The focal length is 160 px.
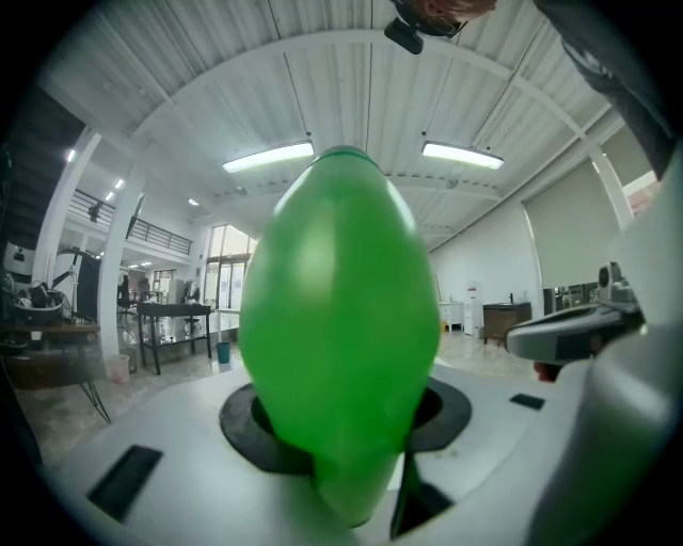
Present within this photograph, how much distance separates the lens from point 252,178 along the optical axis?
2.241 meters

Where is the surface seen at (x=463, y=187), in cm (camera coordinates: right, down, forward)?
(215.4, -156.8, 231.5)

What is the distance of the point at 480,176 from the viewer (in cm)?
206.5

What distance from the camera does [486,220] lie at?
10.081 ft

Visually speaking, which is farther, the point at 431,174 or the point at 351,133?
the point at 431,174

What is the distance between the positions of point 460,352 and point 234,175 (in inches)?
193.65

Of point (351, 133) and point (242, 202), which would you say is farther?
point (242, 202)

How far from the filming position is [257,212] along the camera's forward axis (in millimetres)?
3290

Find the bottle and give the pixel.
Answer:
[339, 319]

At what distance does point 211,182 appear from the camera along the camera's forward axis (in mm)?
2135

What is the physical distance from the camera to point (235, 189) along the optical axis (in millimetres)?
2422

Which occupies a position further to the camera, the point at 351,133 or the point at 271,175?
the point at 271,175

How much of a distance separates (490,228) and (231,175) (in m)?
5.405

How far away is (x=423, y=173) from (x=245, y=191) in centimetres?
282.4

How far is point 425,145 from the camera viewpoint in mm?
1420

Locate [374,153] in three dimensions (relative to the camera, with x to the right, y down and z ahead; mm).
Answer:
(413, -1677, 1912)

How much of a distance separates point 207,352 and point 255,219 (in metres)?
3.087

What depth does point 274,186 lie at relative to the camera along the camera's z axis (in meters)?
2.444
